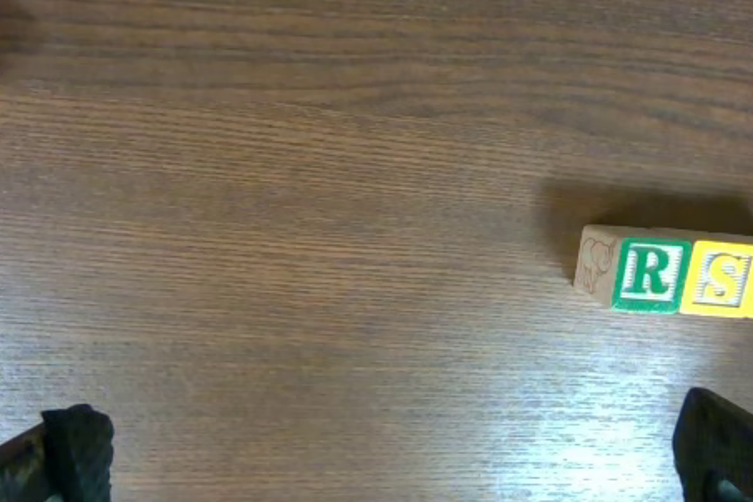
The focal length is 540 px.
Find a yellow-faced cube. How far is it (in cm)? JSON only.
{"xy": [725, 276], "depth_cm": 21.4}
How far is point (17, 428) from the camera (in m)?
0.224
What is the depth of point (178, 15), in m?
0.200
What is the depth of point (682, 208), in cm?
23.9
